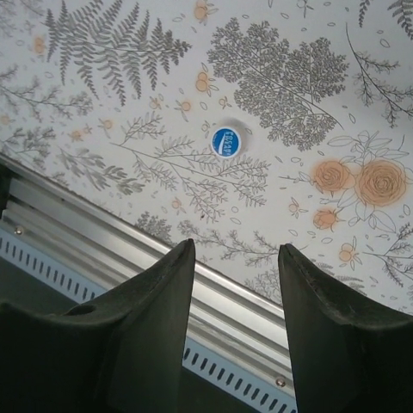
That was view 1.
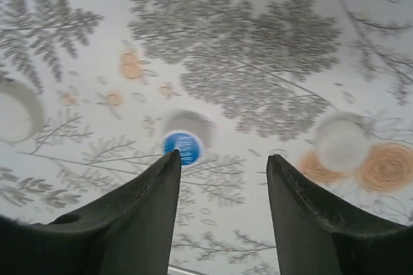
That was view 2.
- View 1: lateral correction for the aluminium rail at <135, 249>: Left
